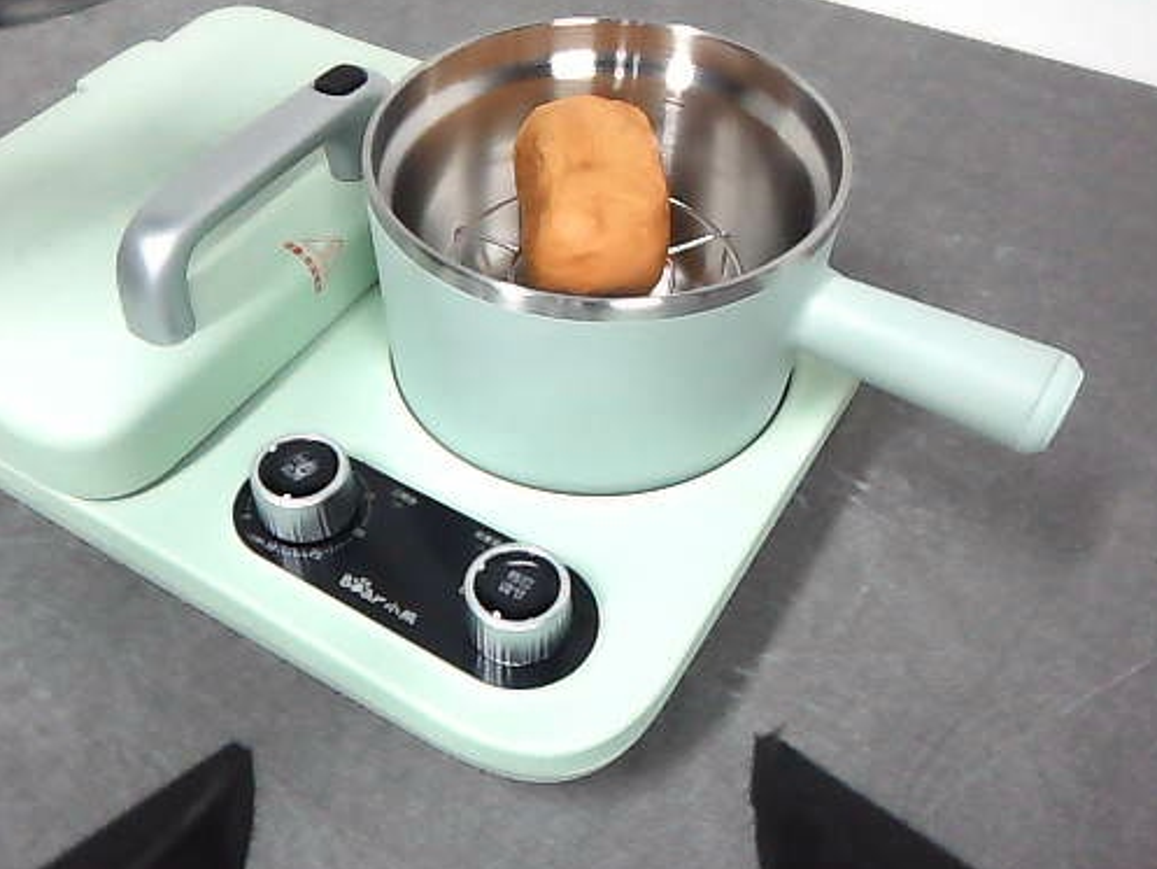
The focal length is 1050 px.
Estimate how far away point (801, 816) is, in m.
0.102
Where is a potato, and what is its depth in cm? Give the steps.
Position in the image: (594, 194)
Endpoints: (517, 195), (669, 195)
Span in pixels = 669 - 517 = 152 px
True span ~ 5.1 cm
Distance = focal length * true span / span in pixels = 1050 * 5.1 / 152 = 35.2 cm
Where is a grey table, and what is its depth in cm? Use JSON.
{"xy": [1039, 739], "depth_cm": 36.4}
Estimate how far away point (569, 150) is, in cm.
34.6
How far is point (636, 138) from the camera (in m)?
0.350
